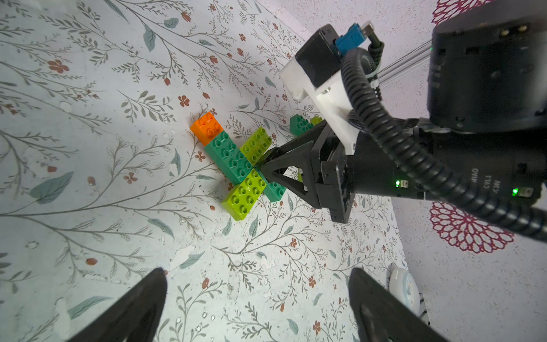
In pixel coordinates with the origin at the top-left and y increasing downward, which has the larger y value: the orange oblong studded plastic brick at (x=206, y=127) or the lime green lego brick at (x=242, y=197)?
The lime green lego brick

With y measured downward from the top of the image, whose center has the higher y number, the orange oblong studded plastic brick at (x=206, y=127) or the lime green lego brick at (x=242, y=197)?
The lime green lego brick

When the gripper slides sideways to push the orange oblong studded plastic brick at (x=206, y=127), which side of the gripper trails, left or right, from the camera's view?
Right

